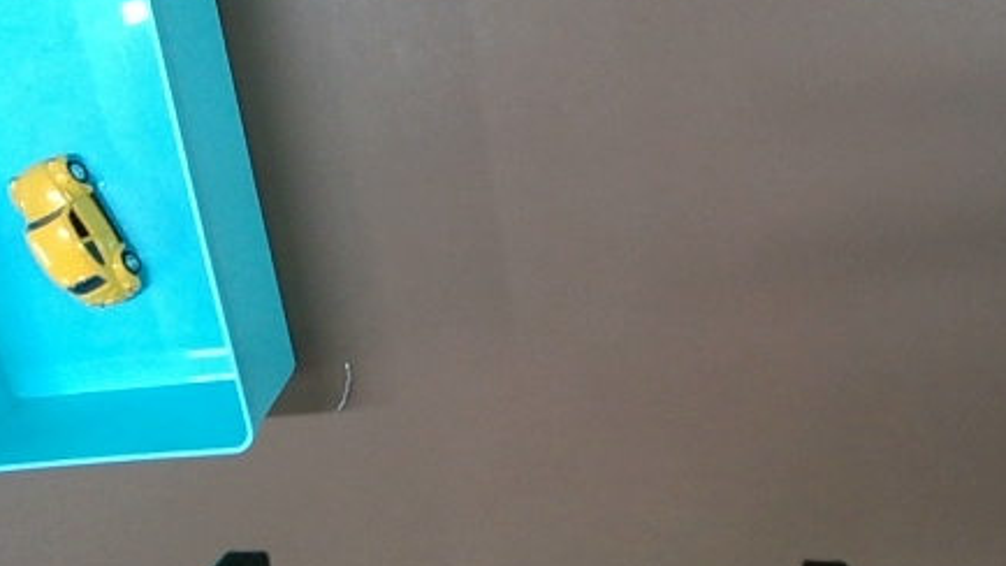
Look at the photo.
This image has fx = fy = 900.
Input: How long is the car near (77, 233) physically? Report lengths in cm. No need to be exact.
Output: close to 10cm
Input: How far into the scene is the car near (77, 233), counting from the camera? Report lengths in cm. No need to be exact.
Output: About 59cm from the camera.
